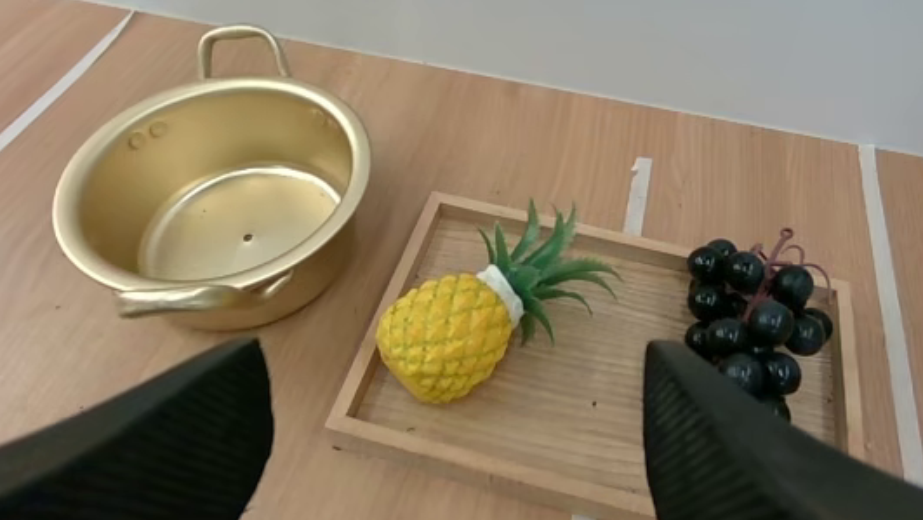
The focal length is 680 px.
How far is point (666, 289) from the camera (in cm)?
40.8
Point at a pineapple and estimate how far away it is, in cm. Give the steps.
Location: (445, 336)
Opposite edges: (387, 367), (561, 258)
Apparent size = √((561 - 387)² + (367 - 258)²) = 205 px
Real size ≈ 10.4 cm
Distance from the camera = focal length · real size / apparent size = 680 · 10.4 / 205 = 34.5 cm
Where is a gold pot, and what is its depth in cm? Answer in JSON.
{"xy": [209, 202], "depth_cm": 43.4}
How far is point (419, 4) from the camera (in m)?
0.511
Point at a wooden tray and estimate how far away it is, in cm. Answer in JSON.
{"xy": [546, 433], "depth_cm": 34.7}
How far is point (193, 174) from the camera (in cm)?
43.7
